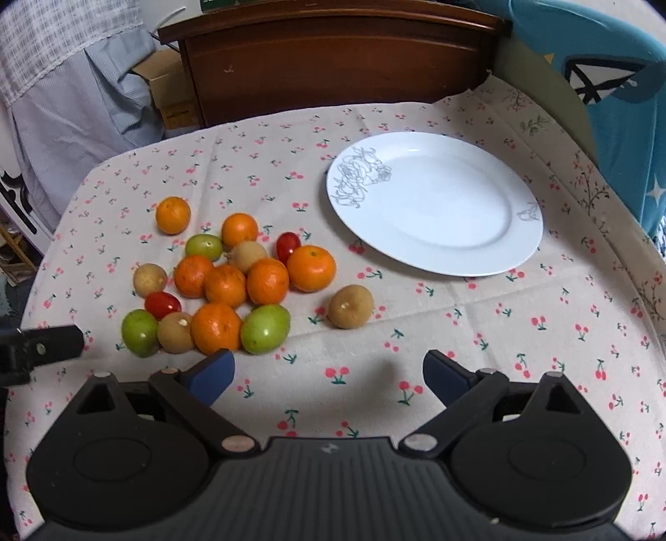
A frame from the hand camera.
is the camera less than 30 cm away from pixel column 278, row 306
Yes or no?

yes

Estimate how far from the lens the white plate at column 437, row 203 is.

Close to 26.5 cm.

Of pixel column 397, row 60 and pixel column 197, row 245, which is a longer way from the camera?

I think pixel column 397, row 60.

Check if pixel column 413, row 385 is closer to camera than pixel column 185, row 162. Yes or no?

yes

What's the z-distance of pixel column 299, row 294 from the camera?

Depth: 21.8 cm.

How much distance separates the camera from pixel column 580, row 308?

Close to 19.5 cm.

